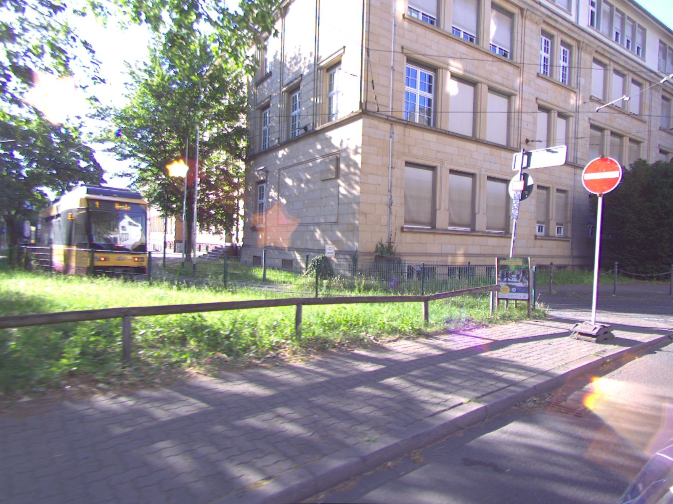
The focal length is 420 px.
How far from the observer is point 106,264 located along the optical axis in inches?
539

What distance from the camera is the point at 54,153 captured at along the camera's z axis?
1365 inches

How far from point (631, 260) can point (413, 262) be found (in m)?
12.6

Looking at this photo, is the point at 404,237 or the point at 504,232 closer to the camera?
the point at 404,237

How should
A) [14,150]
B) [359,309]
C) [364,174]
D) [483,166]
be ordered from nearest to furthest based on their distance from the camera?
[359,309]
[364,174]
[483,166]
[14,150]

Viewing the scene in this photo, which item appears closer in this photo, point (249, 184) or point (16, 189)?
point (249, 184)

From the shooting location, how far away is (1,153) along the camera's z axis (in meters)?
30.1

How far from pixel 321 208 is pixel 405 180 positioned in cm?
366

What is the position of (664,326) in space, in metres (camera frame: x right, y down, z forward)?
(6.41, 1.39, 8.21)

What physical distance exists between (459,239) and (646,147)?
64.3 ft

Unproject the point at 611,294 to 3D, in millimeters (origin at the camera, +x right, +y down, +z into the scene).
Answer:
(9058, 1336, 13812)

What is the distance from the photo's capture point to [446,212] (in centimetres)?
1770

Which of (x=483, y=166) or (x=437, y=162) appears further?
(x=483, y=166)

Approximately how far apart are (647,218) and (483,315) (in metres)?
17.3

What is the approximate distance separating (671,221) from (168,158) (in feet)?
83.6

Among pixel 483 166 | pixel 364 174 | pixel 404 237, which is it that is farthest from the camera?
pixel 483 166

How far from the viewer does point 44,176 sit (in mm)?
32399

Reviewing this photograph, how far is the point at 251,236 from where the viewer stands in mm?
23952

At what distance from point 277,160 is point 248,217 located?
15.4 feet

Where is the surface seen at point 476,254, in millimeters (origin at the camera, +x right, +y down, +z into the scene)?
(6311, 97, 18804)

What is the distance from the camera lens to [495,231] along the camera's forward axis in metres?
19.5

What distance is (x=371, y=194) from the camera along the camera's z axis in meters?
15.5

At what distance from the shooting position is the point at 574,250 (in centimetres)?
2343
